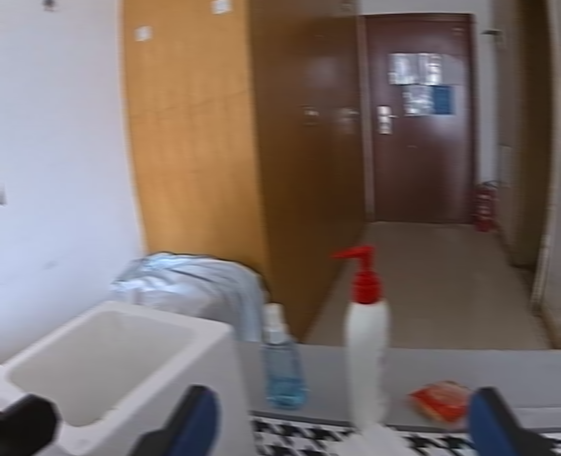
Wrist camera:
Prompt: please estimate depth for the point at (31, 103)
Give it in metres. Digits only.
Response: 1.13

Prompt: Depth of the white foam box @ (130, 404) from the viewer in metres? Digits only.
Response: 0.24

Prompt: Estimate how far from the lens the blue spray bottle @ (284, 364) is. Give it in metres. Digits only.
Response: 0.44

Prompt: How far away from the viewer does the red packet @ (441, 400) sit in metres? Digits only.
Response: 0.39

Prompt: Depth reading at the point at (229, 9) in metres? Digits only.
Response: 1.32

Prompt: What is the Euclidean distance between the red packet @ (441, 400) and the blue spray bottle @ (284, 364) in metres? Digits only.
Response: 0.18

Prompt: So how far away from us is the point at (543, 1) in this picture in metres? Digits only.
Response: 1.88

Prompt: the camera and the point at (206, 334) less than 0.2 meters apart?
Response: No.

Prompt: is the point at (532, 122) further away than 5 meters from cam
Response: No.

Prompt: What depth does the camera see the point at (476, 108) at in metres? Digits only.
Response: 3.27

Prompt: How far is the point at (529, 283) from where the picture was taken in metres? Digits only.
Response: 2.20

